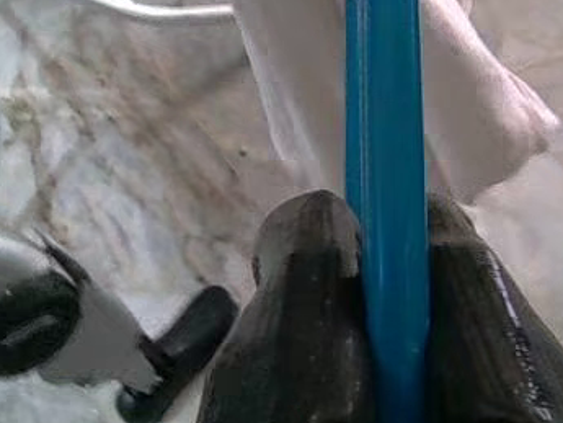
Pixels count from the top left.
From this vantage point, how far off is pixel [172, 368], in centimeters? 79.3
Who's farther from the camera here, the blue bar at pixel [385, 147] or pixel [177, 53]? pixel [177, 53]
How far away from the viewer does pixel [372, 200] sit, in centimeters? 6.6
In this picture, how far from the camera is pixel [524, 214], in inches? 31.0
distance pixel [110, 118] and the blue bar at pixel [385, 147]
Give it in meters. 0.997
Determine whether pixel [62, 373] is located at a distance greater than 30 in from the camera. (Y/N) N
